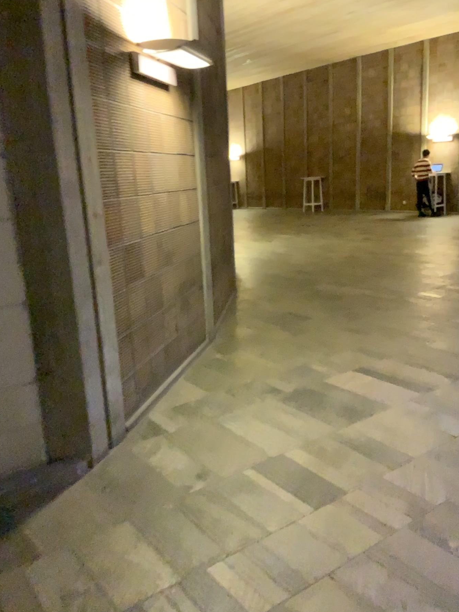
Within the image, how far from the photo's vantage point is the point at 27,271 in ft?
8.39

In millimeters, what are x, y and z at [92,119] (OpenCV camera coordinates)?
(-686, -931, 2752)

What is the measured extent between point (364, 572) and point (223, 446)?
113 centimetres

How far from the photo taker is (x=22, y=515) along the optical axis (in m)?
2.42

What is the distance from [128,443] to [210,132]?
2943mm

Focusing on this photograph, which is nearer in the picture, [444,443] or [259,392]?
[444,443]

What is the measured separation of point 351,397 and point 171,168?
200cm

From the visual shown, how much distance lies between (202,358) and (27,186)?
7.42 ft

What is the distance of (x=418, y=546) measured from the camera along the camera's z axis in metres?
2.08

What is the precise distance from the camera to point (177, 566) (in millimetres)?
2044

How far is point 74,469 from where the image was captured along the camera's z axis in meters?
2.71

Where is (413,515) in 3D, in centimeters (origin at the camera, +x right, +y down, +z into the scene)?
(76, 86, 227)

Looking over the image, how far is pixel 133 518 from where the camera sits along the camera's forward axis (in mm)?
2356

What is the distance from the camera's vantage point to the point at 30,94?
2.38 meters

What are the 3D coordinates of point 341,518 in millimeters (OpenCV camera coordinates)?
(463, 876, 2278)

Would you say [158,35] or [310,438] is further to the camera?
[158,35]

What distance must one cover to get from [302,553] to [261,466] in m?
0.67

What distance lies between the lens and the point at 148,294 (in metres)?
3.48

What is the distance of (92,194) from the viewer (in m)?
2.72

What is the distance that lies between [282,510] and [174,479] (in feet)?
1.87

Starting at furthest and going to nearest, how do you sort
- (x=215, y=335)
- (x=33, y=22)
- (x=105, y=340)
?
(x=215, y=335)
(x=105, y=340)
(x=33, y=22)

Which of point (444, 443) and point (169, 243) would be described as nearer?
point (444, 443)

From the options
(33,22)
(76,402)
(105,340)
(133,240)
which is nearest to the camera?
(33,22)
